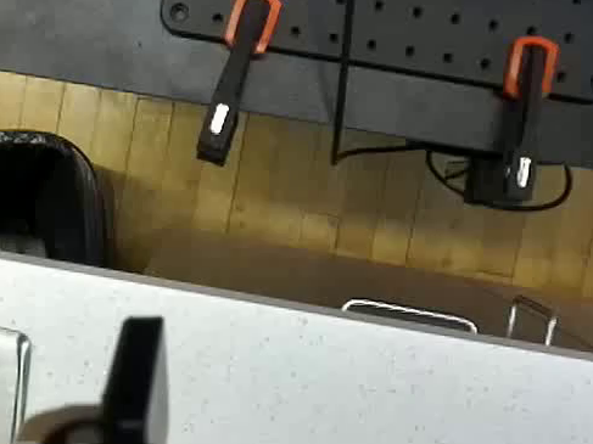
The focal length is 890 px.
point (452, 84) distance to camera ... 61 cm
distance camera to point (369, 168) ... 144 cm
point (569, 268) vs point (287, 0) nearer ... point (287, 0)
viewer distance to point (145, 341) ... 14 cm
